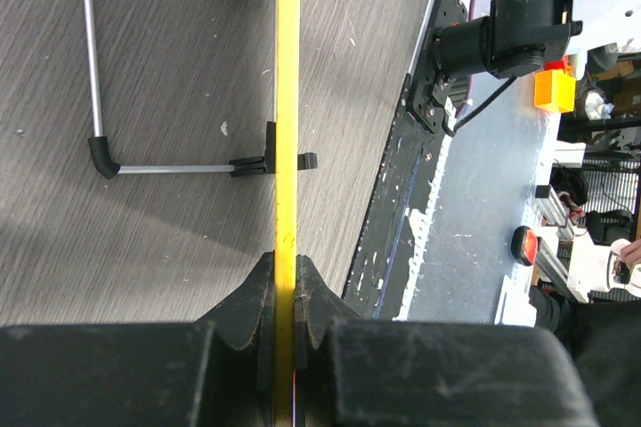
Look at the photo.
the yellow strip fingertip range: 6.1 centimeters
